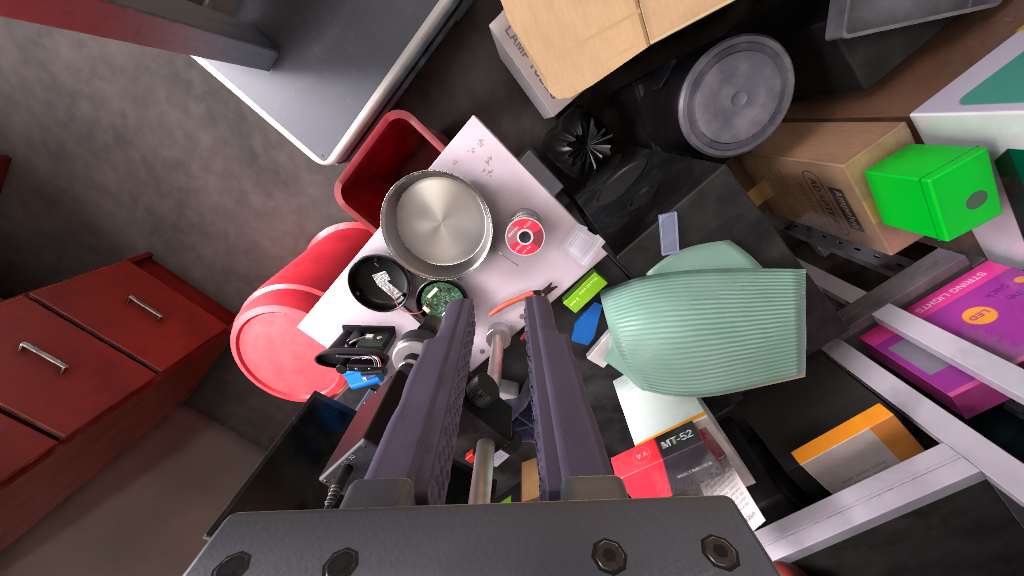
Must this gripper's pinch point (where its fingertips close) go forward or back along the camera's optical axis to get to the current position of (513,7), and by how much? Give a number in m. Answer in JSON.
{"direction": "forward", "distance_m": 0.213}

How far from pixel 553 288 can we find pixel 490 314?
107mm

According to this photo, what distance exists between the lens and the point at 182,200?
1188 mm

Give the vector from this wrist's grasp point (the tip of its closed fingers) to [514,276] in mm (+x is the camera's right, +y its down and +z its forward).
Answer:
(10, -29, 382)

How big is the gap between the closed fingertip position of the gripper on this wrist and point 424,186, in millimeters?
369

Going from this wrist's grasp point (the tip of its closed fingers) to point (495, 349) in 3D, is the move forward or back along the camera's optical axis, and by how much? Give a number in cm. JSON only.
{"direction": "forward", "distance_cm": 36.2}

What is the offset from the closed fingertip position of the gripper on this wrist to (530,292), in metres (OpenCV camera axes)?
(0.034, -0.005, 0.384)

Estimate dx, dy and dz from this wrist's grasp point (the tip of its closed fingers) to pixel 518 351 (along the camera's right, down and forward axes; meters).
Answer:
(0.017, 0.098, 0.457)

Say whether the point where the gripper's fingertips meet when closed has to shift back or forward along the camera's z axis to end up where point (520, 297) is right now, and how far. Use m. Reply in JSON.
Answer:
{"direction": "forward", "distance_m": 0.387}

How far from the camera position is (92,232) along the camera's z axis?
1.244 m

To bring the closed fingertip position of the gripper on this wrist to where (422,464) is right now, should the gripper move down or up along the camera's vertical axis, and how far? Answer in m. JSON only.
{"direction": "down", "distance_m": 0.026}

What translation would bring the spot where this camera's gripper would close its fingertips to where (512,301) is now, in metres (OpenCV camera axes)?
(0.006, 0.009, 0.390)

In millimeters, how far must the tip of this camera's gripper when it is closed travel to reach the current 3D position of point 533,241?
310

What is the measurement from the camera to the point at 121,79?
1.045 metres

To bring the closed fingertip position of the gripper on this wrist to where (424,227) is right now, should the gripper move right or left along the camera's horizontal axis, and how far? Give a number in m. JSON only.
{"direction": "left", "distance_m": 0.118}

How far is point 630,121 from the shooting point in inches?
37.00

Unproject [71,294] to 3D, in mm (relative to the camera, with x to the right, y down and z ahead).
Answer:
(-1233, 18, 1007)

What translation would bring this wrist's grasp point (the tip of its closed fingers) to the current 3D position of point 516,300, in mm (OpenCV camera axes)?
(13, 7, 389)
